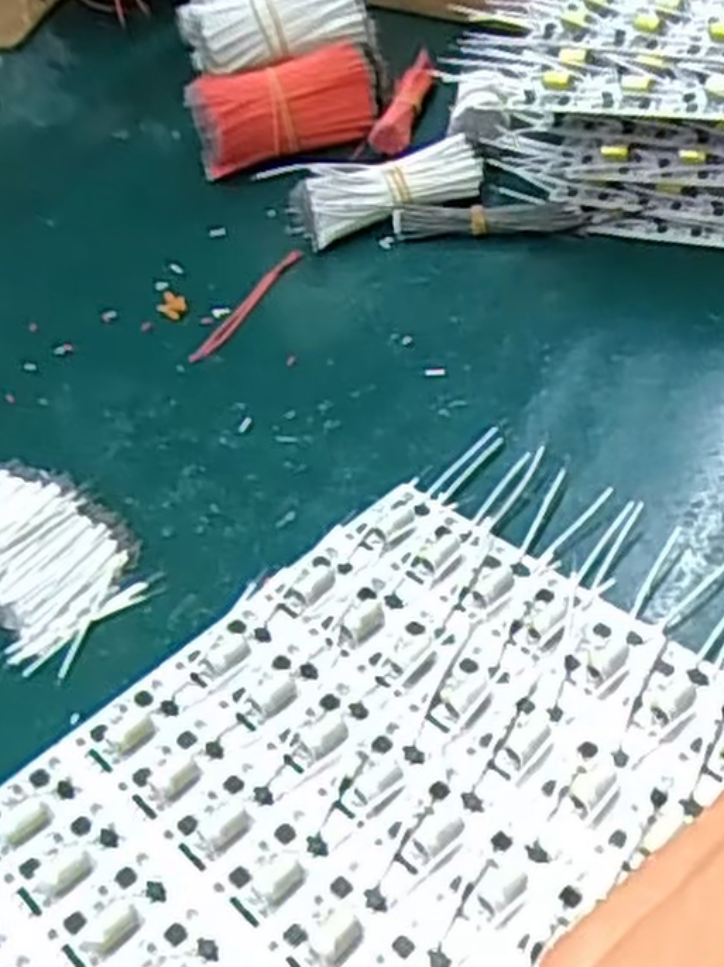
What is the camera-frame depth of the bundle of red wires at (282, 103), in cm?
57.8
